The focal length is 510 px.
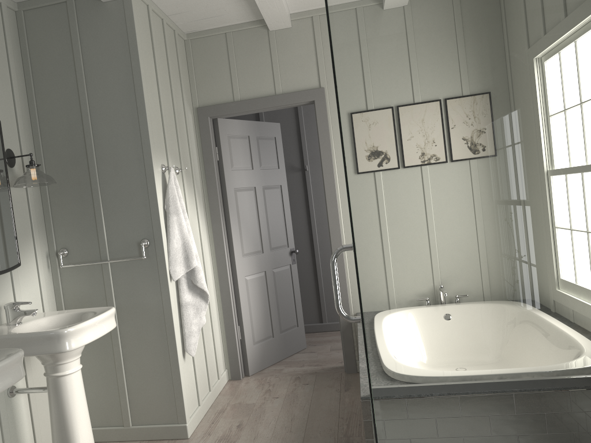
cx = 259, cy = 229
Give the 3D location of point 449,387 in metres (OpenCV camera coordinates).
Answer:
(0.38, 0.32, 1.03)

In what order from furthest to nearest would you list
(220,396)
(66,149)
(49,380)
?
(220,396)
(66,149)
(49,380)

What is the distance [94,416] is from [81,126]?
1.82 m

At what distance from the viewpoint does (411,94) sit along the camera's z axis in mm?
1012

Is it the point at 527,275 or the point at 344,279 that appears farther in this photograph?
the point at 344,279

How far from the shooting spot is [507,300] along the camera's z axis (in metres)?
1.00

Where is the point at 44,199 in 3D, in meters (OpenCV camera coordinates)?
(-1.35, -0.19, 3.19)

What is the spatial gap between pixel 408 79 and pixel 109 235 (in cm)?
248

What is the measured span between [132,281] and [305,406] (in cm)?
141

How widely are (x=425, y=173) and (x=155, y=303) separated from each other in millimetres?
2379

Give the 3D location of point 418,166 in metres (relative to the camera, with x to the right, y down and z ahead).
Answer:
(0.32, -0.13, 1.02)

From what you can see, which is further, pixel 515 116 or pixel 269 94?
pixel 269 94

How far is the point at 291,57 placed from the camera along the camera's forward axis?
12.8ft

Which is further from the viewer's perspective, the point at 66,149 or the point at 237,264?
the point at 237,264

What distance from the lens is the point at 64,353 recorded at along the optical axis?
2.56 m

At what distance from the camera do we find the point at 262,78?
394cm

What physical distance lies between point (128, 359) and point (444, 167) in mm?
2632

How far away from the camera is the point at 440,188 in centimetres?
101

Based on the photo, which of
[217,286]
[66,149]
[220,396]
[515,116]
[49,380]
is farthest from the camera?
[217,286]

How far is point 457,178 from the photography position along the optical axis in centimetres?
101

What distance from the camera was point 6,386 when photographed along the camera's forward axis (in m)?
1.91

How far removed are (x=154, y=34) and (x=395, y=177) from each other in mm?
2745

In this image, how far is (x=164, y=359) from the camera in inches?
123
